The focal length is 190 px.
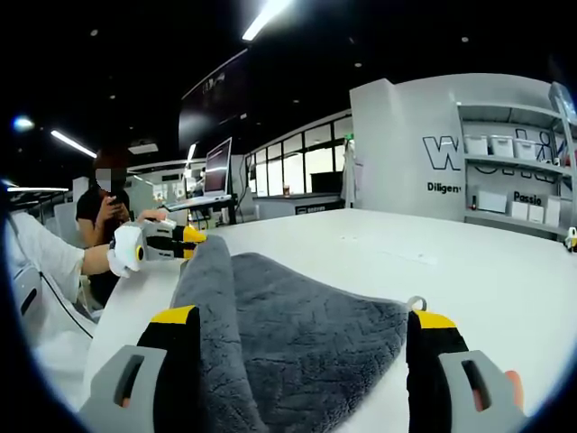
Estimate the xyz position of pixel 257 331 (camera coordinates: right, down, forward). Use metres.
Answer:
(-0.043, 0.107, 0.168)

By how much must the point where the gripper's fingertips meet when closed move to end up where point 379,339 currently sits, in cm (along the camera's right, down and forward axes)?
(6.1, 4.9, 1.4)

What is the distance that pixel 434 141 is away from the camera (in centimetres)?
187.9

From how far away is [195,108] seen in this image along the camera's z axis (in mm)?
727

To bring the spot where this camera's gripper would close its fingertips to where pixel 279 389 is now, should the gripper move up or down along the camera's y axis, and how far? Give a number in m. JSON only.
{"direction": "down", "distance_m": 0.062}

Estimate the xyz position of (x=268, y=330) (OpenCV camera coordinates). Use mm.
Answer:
(-32, 106, 170)

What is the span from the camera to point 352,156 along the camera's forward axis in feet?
8.503

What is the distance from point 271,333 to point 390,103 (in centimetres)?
298.3

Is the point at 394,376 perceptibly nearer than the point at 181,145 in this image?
Yes

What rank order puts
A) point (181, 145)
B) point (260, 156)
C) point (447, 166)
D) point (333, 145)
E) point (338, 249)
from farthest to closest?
1. point (260, 156)
2. point (333, 145)
3. point (447, 166)
4. point (181, 145)
5. point (338, 249)

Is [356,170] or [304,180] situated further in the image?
[304,180]

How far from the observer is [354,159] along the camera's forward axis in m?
2.603

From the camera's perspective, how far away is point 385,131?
229.6 centimetres

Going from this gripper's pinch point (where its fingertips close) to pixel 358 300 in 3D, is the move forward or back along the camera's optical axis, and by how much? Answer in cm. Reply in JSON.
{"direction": "forward", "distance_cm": 8.5}

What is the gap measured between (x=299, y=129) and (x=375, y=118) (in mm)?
2627

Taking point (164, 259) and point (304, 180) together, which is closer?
point (164, 259)

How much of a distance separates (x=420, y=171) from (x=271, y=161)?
4.514m

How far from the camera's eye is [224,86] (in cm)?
59.7

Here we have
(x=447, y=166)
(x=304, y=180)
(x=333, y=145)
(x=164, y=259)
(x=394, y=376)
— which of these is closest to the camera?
(x=394, y=376)

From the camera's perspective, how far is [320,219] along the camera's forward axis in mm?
887

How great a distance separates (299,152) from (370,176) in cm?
266.0

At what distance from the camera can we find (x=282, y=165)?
534.1 cm

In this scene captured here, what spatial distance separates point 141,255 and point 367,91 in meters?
3.246

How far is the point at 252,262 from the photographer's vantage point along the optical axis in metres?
0.364

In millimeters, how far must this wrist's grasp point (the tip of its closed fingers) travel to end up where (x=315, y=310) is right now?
86

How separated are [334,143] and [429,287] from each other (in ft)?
13.480

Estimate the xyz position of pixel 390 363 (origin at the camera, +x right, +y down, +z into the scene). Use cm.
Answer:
(7.5, 11.3, 11.4)
